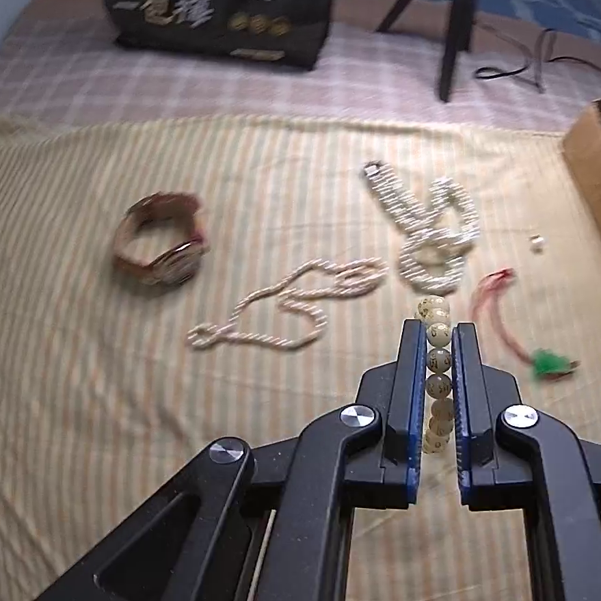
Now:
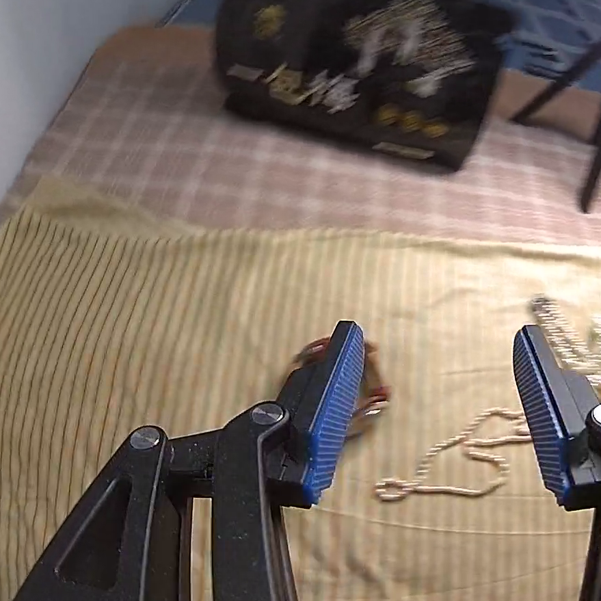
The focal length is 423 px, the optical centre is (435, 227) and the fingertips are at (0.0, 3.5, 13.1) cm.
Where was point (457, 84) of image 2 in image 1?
out of view
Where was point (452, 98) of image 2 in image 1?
out of view
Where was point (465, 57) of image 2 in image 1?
out of view
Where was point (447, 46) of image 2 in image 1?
out of view
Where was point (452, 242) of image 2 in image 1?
[289, 120]
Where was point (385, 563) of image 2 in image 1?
[194, 416]
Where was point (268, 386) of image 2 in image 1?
[109, 244]
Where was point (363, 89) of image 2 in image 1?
[217, 3]
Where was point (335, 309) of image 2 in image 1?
[174, 177]
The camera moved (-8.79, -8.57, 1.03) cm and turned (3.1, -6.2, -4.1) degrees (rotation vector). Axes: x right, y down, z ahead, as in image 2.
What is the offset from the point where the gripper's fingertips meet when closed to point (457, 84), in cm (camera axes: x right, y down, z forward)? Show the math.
Same point in image 1: out of view, so can't triangulate
Depth ≈ 31.4 cm
Right of the camera ≈ 1.7 cm
Down from the camera ≈ -11.0 cm
Offset = (right, down, depth) − fingertips = (1.7, -11.0, 31.4) − (0.0, 3.5, 13.1) = (1.7, -14.5, 18.3) cm
Between the fingers? no
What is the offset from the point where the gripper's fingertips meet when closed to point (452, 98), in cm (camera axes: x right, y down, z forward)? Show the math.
Same point in image 1: out of view, so can't triangulate
Depth ≈ 31.9 cm
Right of the camera ≈ 1.4 cm
Down from the camera ≈ -10.1 cm
Offset = (right, down, depth) − fingertips = (1.4, -10.1, 31.9) − (0.0, 3.5, 13.1) = (1.4, -13.6, 18.8) cm
Between the fingers? no
